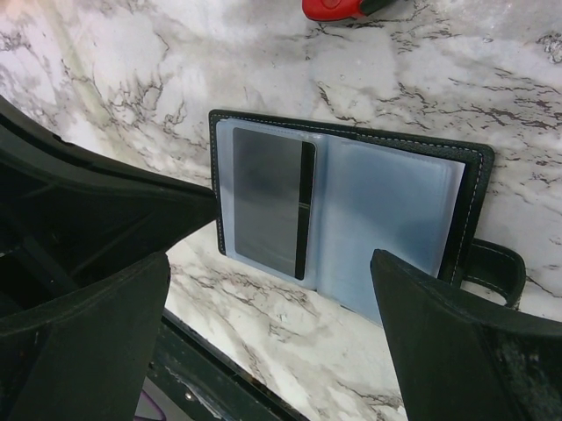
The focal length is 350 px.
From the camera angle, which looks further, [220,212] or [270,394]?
[270,394]

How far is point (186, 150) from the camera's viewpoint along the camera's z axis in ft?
0.820

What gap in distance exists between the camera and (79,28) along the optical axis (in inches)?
11.02

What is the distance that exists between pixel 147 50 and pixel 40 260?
16.7 cm

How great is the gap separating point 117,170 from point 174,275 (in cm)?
18.1

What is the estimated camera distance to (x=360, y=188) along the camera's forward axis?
0.542 ft

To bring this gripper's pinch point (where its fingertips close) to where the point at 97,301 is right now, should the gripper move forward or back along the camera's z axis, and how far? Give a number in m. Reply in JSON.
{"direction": "back", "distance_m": 0.058}

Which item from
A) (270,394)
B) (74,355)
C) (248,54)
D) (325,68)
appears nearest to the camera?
(74,355)

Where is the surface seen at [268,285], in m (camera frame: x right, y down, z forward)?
(-0.011, 0.052, 0.246)

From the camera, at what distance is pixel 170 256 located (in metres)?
0.316

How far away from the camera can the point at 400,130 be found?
0.506ft

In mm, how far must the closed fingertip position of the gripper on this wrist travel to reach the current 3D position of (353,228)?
50

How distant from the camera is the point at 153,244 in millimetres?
180

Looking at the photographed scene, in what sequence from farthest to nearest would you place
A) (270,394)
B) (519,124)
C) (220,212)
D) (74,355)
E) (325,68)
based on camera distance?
(270,394) > (220,212) > (325,68) > (519,124) > (74,355)

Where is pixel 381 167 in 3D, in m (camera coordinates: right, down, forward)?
(0.044, -0.020, 0.156)

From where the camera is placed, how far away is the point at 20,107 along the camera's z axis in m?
0.413

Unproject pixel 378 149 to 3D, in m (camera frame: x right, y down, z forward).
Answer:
(0.043, -0.028, 0.155)

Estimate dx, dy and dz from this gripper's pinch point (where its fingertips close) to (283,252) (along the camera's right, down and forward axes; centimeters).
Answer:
(0.6, 0.4, 6.0)

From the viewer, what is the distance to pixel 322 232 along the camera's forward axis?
191 mm

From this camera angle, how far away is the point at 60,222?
0.475 feet

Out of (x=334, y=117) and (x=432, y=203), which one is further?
(x=334, y=117)

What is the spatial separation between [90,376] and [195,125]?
0.181 meters

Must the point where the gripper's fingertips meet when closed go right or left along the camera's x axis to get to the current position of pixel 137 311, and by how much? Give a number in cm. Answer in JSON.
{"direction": "left", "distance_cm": 4.2}

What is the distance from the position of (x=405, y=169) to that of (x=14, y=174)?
0.499 ft

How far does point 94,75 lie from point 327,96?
227 mm

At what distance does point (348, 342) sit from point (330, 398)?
0.061 m
